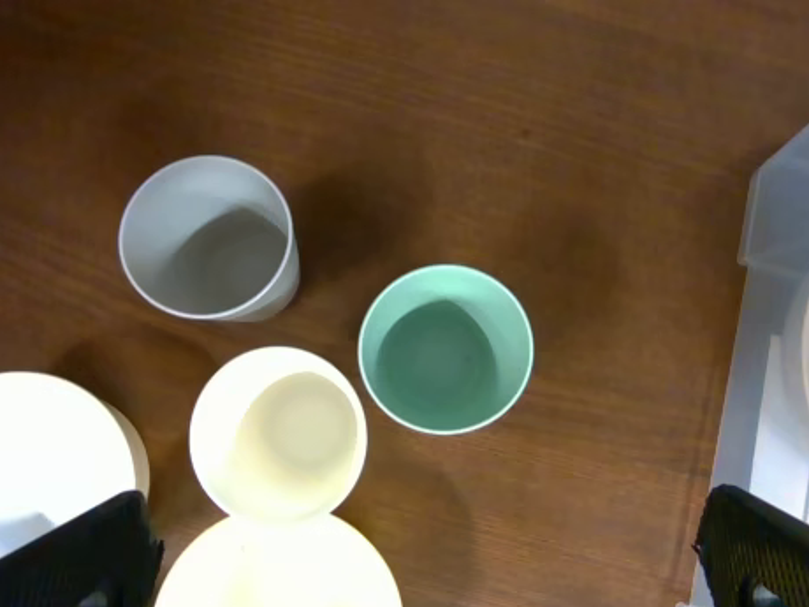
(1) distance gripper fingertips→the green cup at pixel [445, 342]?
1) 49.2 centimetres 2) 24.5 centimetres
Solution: 2
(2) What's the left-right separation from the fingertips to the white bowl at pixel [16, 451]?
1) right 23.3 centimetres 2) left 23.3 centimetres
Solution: 2
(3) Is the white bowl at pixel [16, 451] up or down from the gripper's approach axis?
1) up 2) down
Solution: 2
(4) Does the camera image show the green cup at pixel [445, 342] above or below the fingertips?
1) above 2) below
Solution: 1
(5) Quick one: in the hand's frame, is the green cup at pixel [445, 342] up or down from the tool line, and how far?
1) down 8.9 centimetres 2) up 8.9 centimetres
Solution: 1
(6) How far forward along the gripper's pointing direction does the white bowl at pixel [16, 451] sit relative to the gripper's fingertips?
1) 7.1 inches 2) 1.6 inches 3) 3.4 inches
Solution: 1
